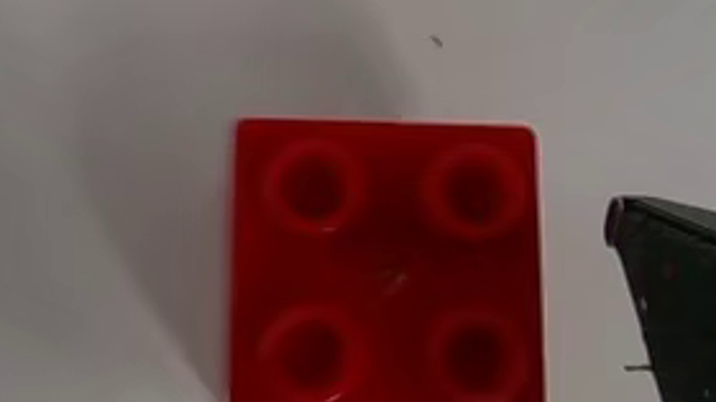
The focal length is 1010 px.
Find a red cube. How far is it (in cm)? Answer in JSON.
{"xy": [389, 275], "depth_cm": 10.3}
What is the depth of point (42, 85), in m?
0.133
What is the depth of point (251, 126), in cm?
11.1
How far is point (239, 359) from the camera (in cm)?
10.3
